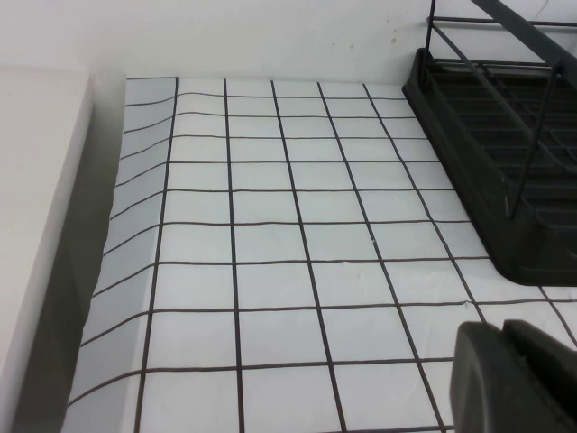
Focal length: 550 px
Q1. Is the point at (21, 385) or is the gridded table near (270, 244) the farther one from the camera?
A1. The gridded table near (270, 244)

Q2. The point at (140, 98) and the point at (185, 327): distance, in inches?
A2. About 11.3 in

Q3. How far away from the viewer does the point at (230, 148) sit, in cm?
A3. About 44.9 cm

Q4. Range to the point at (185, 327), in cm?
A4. About 29.8 cm

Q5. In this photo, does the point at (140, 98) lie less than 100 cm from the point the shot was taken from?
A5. Yes

